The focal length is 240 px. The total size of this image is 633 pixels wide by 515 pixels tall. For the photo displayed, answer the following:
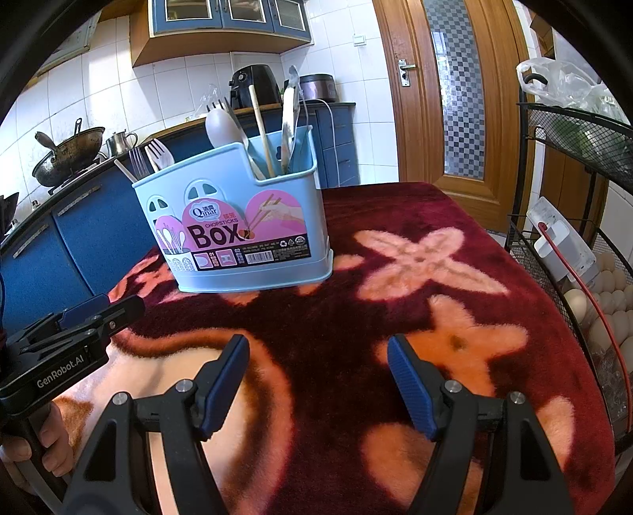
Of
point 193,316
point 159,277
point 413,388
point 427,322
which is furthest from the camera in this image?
point 159,277

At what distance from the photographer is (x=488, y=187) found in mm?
1093

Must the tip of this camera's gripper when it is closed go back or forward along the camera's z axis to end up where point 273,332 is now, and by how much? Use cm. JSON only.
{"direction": "forward", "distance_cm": 5.0}

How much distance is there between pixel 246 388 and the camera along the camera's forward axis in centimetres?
13.9

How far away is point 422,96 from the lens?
3.247 feet

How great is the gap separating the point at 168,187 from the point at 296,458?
0.229 metres

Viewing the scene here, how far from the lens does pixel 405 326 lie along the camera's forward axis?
0.160 m

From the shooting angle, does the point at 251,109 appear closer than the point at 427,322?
No

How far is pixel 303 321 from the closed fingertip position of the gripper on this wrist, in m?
0.059

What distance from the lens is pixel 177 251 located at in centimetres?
22.4

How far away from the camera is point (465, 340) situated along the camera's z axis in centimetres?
13.6

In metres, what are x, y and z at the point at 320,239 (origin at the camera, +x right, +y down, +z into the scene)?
(0.003, -0.032, 0.219)

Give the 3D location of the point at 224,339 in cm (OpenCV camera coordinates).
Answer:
(-7.3, 5.1, 17.7)

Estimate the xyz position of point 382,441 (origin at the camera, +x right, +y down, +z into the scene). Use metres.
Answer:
(0.034, 0.085, 0.100)

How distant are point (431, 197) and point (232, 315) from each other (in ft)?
1.159

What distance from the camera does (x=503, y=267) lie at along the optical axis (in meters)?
0.196

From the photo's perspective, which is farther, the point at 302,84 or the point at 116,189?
the point at 302,84

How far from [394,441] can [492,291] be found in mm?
151

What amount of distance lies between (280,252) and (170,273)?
0.640ft

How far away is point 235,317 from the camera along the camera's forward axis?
0.659 feet

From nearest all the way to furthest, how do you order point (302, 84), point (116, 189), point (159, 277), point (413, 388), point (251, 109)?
1. point (413, 388)
2. point (159, 277)
3. point (116, 189)
4. point (251, 109)
5. point (302, 84)

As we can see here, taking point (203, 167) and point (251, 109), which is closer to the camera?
point (203, 167)

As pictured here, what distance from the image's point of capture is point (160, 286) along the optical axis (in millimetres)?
277

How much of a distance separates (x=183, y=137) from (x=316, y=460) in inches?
33.38

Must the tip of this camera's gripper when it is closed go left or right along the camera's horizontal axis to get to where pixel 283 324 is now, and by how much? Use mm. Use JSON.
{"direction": "left", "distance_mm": 28}

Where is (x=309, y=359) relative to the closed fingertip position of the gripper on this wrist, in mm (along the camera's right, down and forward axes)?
(-6, 19, 24)

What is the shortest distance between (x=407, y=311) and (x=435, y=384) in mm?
103
